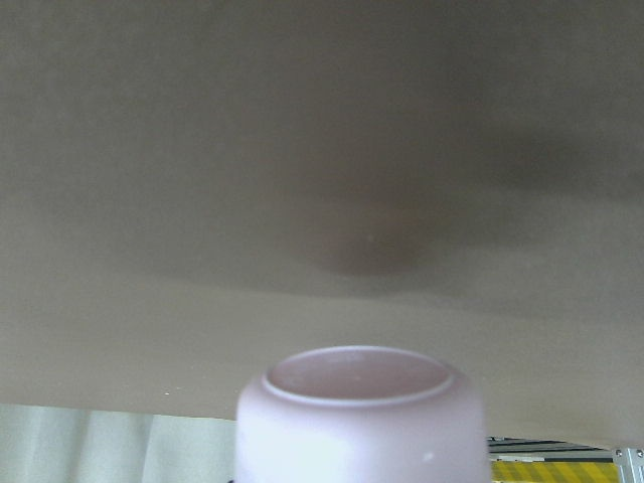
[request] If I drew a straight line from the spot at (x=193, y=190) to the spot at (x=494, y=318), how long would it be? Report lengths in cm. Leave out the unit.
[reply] 10.5
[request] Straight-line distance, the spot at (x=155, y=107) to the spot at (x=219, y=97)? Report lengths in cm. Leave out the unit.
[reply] 1.0
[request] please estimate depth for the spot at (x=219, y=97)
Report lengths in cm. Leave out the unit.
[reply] 6.2
